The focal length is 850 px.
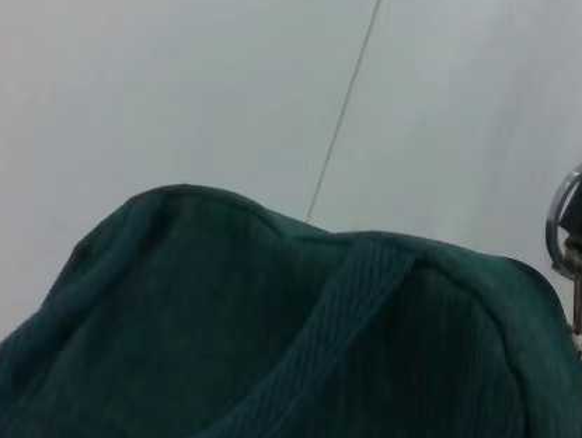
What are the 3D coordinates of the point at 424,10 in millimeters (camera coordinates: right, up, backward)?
(115, 180, -731)

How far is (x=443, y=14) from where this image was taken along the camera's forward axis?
0.757 metres

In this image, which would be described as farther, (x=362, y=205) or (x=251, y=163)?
(x=362, y=205)

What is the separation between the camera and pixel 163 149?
54.2 cm

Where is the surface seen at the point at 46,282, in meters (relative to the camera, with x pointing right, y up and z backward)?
(-0.143, -0.037, -0.504)

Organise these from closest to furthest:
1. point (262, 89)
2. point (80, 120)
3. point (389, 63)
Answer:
1. point (80, 120)
2. point (262, 89)
3. point (389, 63)

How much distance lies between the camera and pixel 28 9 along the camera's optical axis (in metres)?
0.441

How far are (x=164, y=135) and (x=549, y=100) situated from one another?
59.6 centimetres

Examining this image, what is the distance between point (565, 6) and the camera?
95.0cm

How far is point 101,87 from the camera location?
491 millimetres

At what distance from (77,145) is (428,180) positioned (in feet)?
1.391

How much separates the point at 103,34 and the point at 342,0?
22.4 centimetres

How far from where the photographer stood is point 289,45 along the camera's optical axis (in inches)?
23.92

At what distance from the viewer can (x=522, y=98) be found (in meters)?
0.936

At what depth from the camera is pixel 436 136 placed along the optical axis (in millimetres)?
815

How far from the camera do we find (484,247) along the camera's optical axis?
979 mm

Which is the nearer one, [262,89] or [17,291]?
[17,291]

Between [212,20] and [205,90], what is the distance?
0.046m

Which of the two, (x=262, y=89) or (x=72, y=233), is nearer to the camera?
(x=72, y=233)

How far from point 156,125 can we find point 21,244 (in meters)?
0.110

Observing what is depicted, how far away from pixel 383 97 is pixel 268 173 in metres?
0.148

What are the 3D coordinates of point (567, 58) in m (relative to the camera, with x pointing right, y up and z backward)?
(0.323, 0.188, -0.996)

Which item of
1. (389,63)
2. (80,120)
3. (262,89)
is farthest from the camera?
(389,63)
